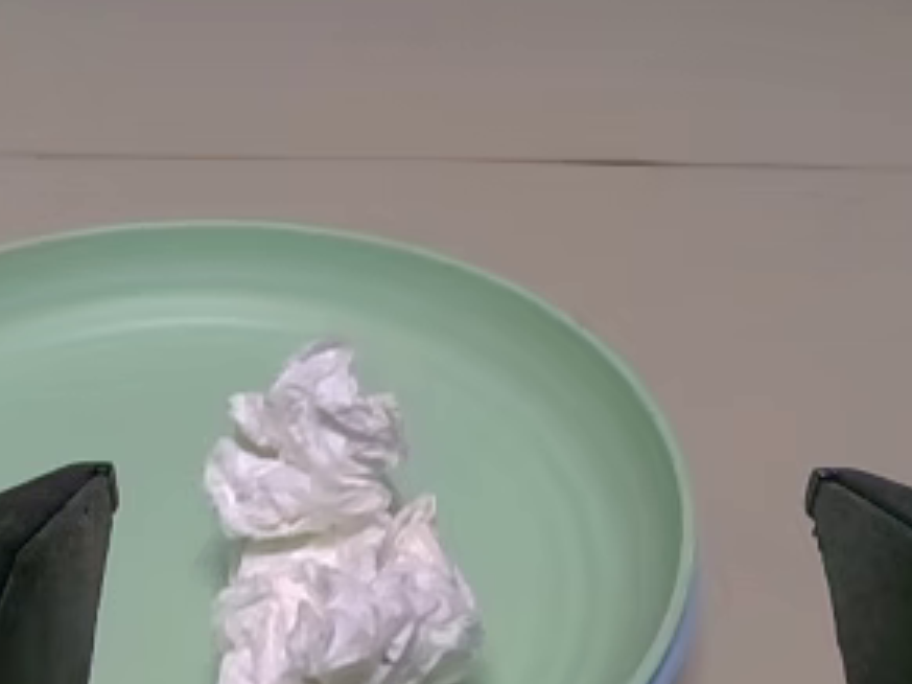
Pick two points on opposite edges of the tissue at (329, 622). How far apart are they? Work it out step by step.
Actual size ≈ 4.0 cm
Endpoints: (217, 599), (474, 653)
Apparent size = √((474 − 217)² + (653 − 599)²) = 263 px
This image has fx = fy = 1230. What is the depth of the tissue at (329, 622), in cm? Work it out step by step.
Depth = focal length × actual size / apparent size = 1230 × 4.0 / 263 = 18.7 cm
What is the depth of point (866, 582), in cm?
10.6
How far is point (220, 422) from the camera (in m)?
0.275
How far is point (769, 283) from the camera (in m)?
0.351
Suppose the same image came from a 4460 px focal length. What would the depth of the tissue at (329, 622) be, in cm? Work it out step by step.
Depth = focal length × actual size / apparent size = 4460 × 4.0 / 263 = 67.8 cm
